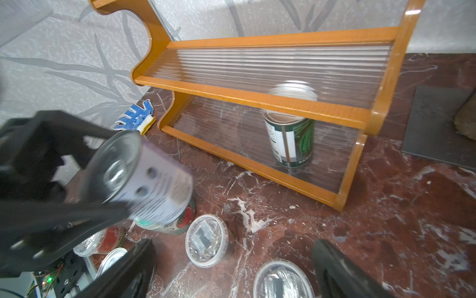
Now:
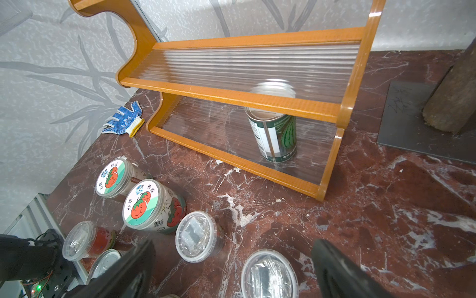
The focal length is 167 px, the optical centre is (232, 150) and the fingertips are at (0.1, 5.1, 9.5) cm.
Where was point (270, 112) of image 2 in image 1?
[289, 115]
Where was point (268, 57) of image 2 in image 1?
[283, 57]
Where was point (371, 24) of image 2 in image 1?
[408, 23]
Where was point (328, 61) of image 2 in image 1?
[352, 62]
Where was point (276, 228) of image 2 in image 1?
[289, 236]
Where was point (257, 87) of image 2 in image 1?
[275, 88]
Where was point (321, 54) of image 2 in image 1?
[344, 55]
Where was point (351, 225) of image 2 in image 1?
[372, 238]
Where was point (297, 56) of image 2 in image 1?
[315, 57]
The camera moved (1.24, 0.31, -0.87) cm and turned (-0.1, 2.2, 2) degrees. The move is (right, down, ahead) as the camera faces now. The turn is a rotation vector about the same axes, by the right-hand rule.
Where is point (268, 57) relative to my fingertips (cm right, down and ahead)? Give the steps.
Match in image 1: (283, 57)
Lens distortion: small, but non-square pixels can throw off triangulation
Estimated depth ≈ 27.1 cm
Right of the camera ≈ 5.9 cm
Down from the camera ≈ -14.0 cm
Offset = (right, down, depth) - fingertips = (5.9, -14.0, 27.1) - (0.1, 5.1, 9.5) = (5.8, -19.1, 17.6) cm
Between the fingers? no
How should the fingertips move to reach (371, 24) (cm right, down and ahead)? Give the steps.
Match in image 1: (408, 23)
Lens distortion: small
Without the rotation = (408, 23) rotated by (0.1, -2.2, -2) degrees = (391, 22)
Disparity in x = 391 - 371 = 20 px
Pixels from centre = 391 - 232 = 159 px
Depth = (focal length · move right - pixels from centre · move ahead) / disparity = (167 · 1.24 - 159 · (-0.87)) / 20 = (207.08 - (-138.33)) / 20 = 345.41 / 20 = 17.3 cm
Right of the camera ≈ 14.5 cm
Down from the camera ≈ -12.1 cm
Offset = (right, down, depth) - fingertips = (14.5, -12.1, 17.3) - (0.1, 5.1, 9.5) = (14.4, -17.2, 7.8) cm
Between the fingers? no
